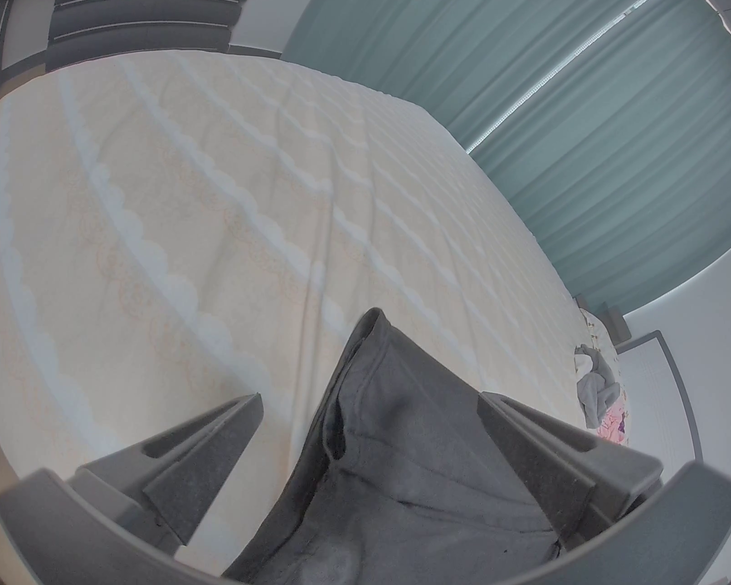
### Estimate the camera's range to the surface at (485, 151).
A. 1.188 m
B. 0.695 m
A

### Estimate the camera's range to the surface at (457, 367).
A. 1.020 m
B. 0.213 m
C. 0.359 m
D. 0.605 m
B

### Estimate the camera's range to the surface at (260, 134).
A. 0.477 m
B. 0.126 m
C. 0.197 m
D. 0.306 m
C

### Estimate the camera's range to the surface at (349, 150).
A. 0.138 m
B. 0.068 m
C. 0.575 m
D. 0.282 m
D

